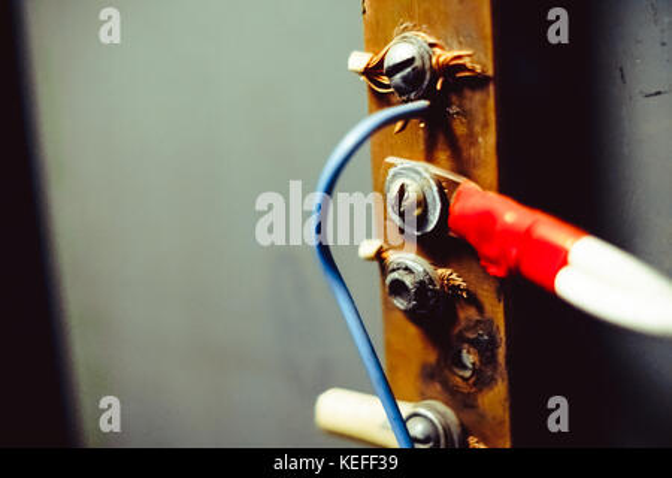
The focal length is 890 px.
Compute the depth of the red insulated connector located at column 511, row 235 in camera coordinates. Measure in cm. 19.2
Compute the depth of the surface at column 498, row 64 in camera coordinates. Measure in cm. 19.8
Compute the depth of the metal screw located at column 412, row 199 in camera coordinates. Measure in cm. 21.0
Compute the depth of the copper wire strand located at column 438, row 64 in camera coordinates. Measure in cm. 20.3
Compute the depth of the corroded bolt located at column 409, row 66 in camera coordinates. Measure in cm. 20.5
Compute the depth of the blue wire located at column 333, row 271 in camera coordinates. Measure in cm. 20.8
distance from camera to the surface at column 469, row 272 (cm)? 21.2
